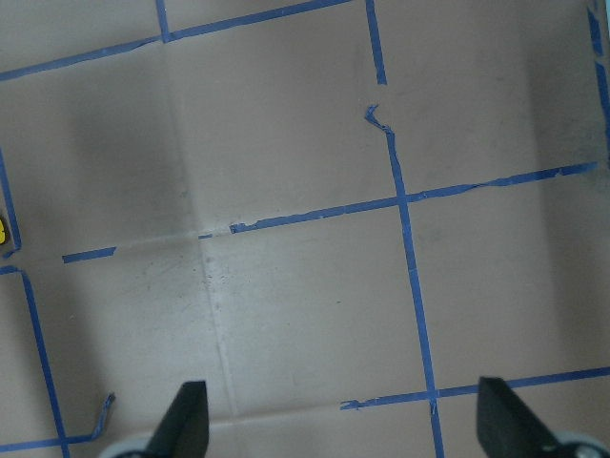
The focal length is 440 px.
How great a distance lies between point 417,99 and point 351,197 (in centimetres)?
13.5

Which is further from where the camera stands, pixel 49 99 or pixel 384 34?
pixel 49 99

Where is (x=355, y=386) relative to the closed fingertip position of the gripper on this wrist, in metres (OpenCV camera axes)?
(0.044, 0.138, 0.384)

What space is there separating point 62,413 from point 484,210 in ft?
1.966

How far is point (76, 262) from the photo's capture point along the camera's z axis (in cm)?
56.1

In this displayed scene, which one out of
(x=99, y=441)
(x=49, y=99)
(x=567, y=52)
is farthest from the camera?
(x=99, y=441)

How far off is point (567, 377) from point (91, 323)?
59.2 centimetres

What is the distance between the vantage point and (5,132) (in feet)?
1.817

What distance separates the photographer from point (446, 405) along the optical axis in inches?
21.07

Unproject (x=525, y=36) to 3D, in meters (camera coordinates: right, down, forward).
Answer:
(0.240, -0.211, 0.490)

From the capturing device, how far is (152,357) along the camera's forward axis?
563 millimetres

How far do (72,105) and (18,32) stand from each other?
0.112 m

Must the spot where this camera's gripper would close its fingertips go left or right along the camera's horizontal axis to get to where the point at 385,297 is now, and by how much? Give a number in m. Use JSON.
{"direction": "right", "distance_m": 0.079}

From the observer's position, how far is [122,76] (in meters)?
0.534

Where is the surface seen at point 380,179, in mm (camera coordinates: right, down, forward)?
(82, -54, 518)

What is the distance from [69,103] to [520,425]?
591 mm

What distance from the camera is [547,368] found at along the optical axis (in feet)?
1.707

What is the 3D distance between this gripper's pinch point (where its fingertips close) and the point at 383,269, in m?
0.376

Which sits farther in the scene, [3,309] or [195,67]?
[3,309]

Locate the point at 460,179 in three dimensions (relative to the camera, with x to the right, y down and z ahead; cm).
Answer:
(17.4, -5.3, 51.0)

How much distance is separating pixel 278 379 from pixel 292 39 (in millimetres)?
411

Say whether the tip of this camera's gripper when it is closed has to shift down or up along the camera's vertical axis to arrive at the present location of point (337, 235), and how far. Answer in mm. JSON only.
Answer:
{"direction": "up", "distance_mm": 49}

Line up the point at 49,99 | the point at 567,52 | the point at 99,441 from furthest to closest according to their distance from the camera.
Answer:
the point at 99,441
the point at 49,99
the point at 567,52

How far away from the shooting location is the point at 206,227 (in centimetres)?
54.2

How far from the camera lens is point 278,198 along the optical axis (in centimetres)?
53.1

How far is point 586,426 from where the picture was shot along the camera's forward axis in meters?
0.522

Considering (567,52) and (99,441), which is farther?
(99,441)
